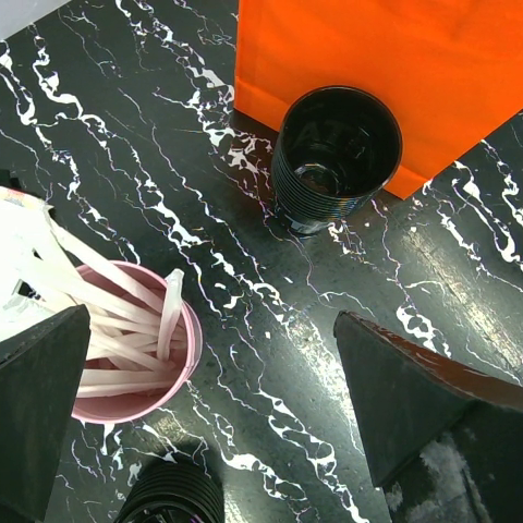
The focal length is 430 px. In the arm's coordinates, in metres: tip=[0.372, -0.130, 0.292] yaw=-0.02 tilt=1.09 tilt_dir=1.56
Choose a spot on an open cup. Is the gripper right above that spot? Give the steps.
Open cup: pixel (337, 158)
Spot straight below the gripper: (218, 347)
Error right in the picture ~ 0.104 m
Error up in the picture ~ 0.165 m
Picture right, in the arm's axes = (cos(yaw), sin(yaw)) = (cos(-0.02), sin(-0.02)) = (1.000, -0.020)
Picture up, in the arm's axes = (-sin(yaw), cos(yaw)) = (0.020, 1.000)
Move = error right * picture right + error up * picture up = 0.104 * (1.000, -0.020) + 0.165 * (0.020, 1.000) = (0.107, 0.163) m
New position = tip + move = (0.372, -0.130) + (0.107, 0.163) = (0.479, 0.033) m
Length of the move = sqrt(0.107**2 + 0.163**2) = 0.195 m
Lined up (within 0.02 m)? 0.195 >= 0.02, so no
